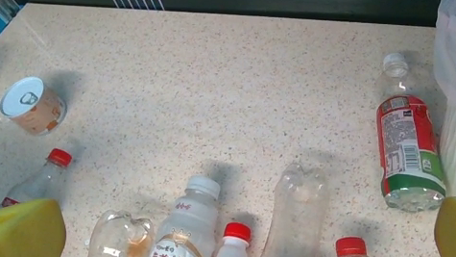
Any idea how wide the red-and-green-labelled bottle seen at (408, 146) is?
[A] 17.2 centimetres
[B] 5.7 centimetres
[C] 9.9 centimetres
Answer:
B
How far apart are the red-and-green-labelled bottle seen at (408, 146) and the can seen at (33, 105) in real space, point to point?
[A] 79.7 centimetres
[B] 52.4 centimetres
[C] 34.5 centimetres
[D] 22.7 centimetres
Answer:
B
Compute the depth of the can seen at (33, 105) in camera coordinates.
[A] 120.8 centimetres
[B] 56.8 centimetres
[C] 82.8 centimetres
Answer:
B
